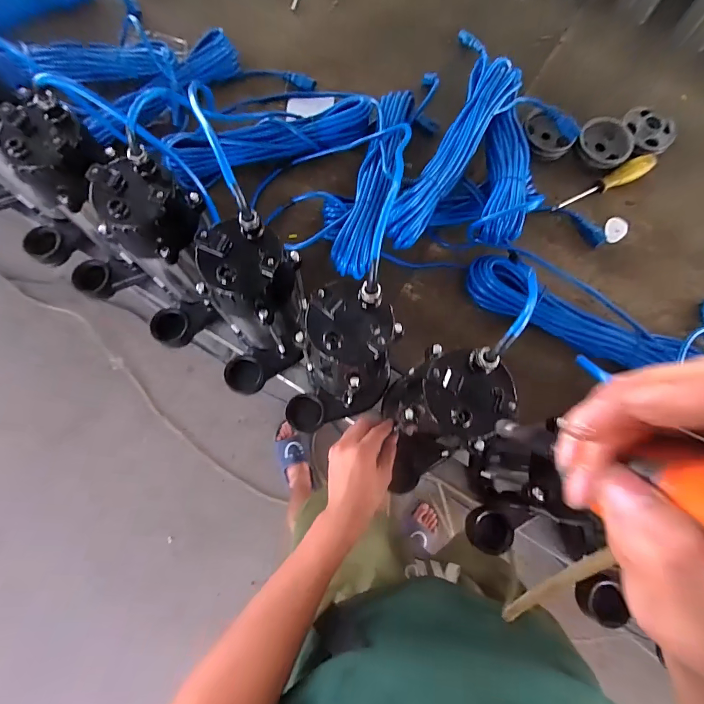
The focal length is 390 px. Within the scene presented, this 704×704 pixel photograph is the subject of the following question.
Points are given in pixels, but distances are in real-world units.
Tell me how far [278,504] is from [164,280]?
1.11 m

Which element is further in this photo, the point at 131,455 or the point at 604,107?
the point at 131,455

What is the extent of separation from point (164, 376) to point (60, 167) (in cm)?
109.9

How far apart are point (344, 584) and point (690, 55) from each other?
3.847 ft

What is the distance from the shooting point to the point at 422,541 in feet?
4.09

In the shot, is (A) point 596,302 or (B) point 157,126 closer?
(A) point 596,302

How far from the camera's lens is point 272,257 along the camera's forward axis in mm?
377

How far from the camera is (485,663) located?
12.69 inches

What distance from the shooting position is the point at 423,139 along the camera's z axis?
2.265ft

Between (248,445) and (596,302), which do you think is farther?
(248,445)

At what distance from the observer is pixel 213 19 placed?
45.68 inches

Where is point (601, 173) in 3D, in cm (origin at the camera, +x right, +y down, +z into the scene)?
(42.7, -30.6, 67.3)

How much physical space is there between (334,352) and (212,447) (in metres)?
1.20

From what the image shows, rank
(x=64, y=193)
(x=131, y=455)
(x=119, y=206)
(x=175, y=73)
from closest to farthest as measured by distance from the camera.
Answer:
(x=119, y=206) → (x=64, y=193) → (x=175, y=73) → (x=131, y=455)

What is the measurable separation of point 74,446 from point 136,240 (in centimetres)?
154.3

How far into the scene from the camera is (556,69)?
2.381ft

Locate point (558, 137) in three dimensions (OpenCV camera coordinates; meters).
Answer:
(0.359, -0.373, 0.685)

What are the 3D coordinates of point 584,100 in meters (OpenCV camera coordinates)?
(0.435, -0.470, 0.736)

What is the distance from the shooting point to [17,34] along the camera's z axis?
2.348 feet

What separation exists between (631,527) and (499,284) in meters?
0.52

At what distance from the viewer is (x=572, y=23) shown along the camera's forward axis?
2.520 ft

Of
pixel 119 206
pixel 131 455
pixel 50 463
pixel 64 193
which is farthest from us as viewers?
pixel 50 463

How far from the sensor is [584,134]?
2.253ft
